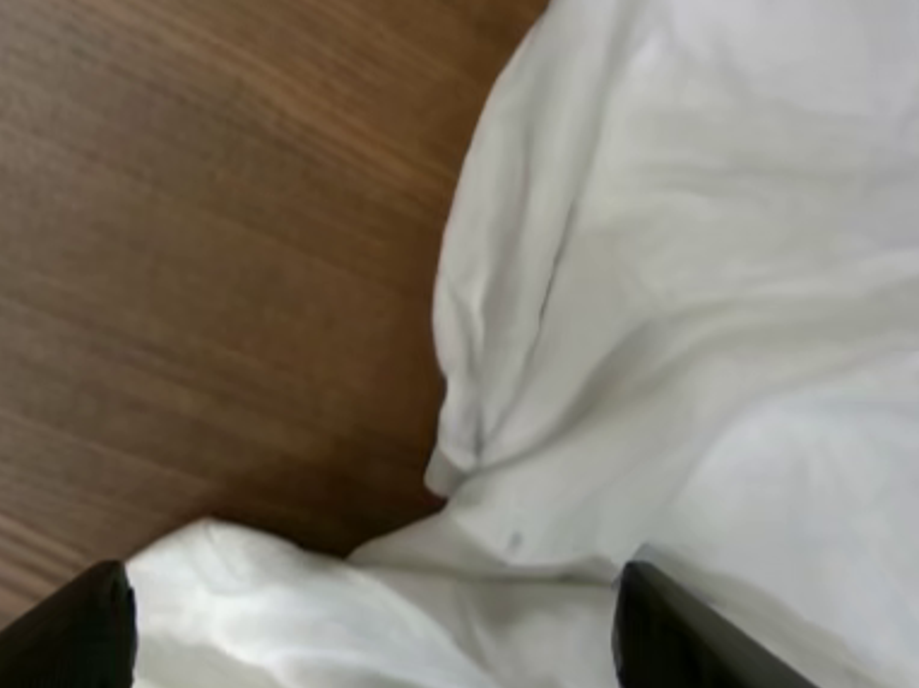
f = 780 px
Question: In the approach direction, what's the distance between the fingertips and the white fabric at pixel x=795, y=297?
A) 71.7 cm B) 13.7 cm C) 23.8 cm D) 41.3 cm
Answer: B)

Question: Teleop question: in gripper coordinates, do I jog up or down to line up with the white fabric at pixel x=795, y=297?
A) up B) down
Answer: B)

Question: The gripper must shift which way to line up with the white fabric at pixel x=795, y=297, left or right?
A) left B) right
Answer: B)

